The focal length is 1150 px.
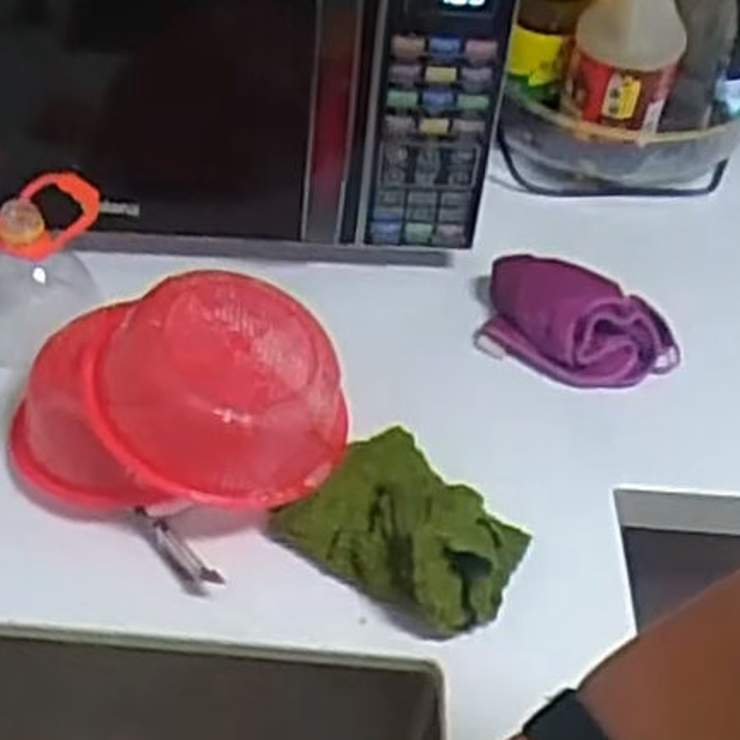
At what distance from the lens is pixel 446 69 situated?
0.803m

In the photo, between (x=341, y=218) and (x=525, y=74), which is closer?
(x=341, y=218)

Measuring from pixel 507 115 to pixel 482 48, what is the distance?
0.217 metres

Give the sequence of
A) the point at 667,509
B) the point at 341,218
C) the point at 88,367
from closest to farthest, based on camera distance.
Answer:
the point at 88,367, the point at 667,509, the point at 341,218

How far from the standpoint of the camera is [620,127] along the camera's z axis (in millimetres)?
982

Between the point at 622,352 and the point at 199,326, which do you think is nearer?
the point at 199,326

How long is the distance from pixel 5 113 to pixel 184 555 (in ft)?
1.265

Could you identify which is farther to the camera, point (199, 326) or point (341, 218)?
point (341, 218)

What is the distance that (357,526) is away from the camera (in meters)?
0.709

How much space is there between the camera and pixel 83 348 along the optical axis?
71.4 centimetres

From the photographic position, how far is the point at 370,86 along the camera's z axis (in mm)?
803

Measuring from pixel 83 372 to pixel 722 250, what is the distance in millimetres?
659

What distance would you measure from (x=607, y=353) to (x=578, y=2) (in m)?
0.316

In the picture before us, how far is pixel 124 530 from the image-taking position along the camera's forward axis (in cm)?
73.1

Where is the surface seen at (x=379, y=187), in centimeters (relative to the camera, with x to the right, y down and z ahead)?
(0.7, -13.8, 87.1)

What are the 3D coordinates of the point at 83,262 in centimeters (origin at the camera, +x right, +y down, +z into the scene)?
(-22.2, -8.3, 87.4)

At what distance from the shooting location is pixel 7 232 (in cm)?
79.6

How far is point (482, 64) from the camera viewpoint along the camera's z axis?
80.7 centimetres

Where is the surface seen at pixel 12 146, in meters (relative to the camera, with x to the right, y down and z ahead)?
(-0.272, -0.170, 0.854)

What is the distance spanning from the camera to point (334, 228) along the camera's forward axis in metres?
0.905

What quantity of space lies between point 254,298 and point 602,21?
1.321 ft

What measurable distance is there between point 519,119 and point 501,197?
0.071 m

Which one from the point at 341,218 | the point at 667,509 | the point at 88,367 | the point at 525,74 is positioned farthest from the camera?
the point at 525,74
